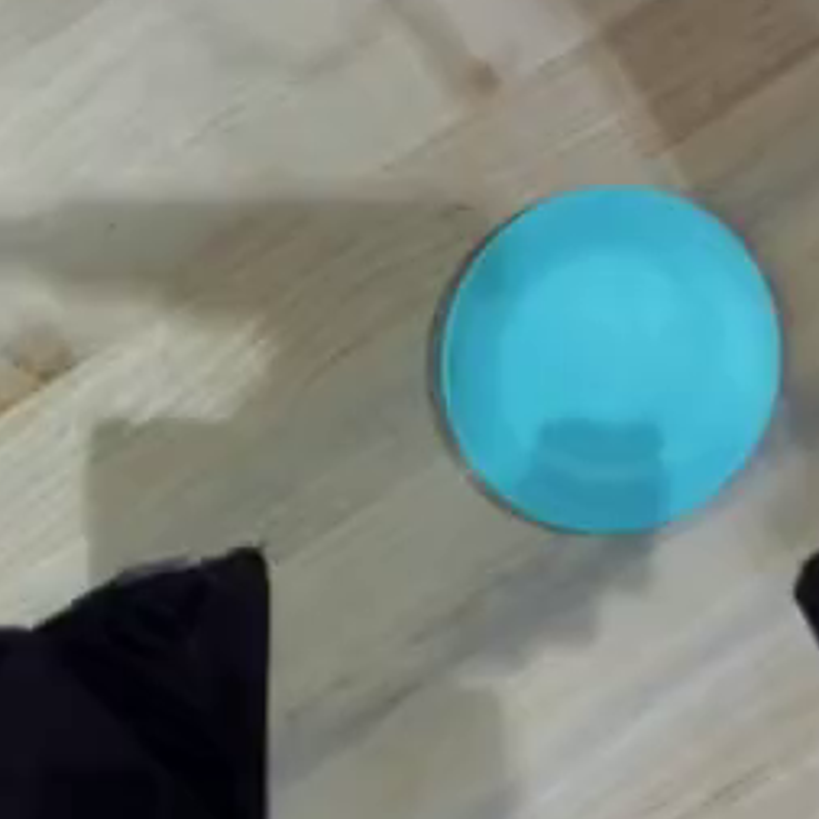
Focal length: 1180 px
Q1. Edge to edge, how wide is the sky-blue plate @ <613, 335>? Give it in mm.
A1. about 115 mm

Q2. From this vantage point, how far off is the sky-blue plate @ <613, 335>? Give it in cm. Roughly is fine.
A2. about 40 cm

